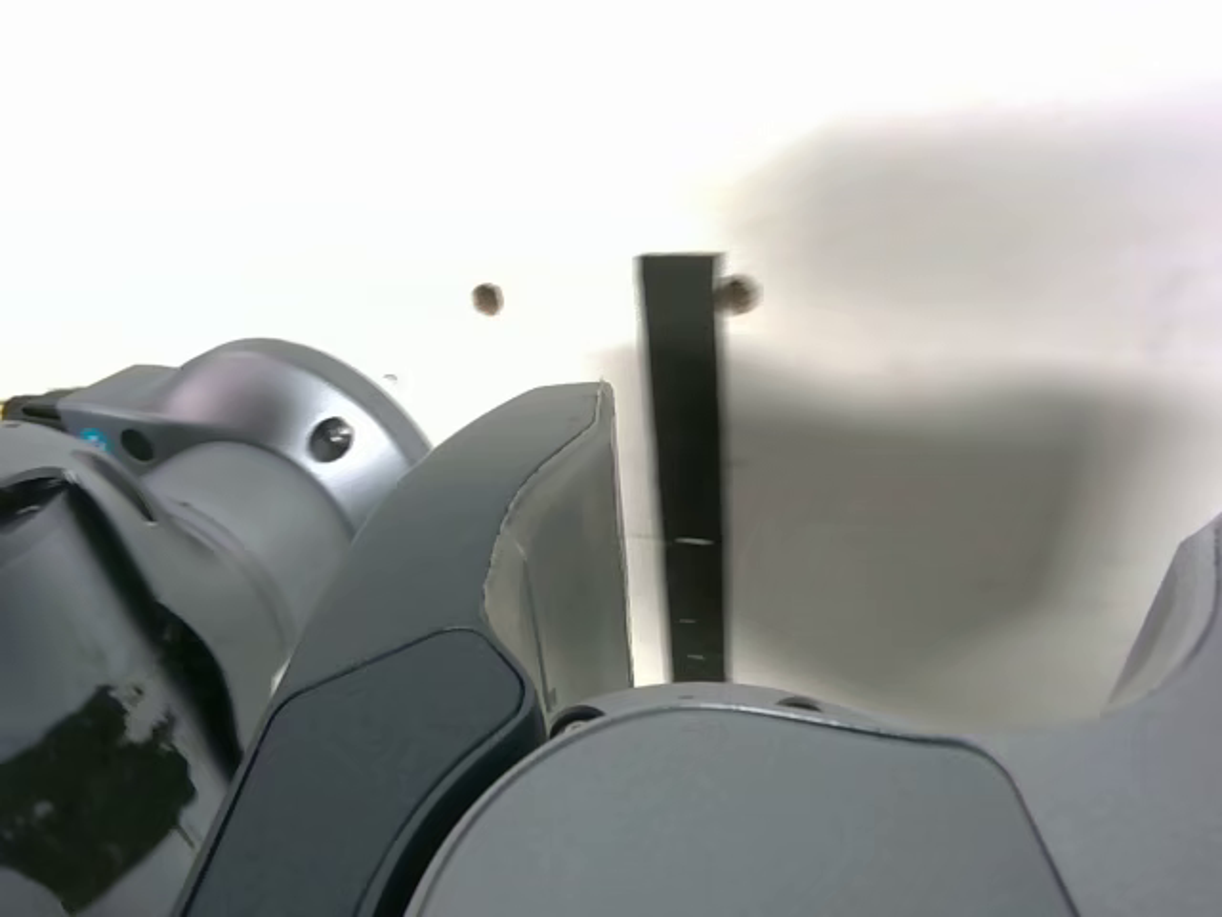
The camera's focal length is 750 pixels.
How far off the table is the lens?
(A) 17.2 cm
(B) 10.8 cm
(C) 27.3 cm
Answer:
A
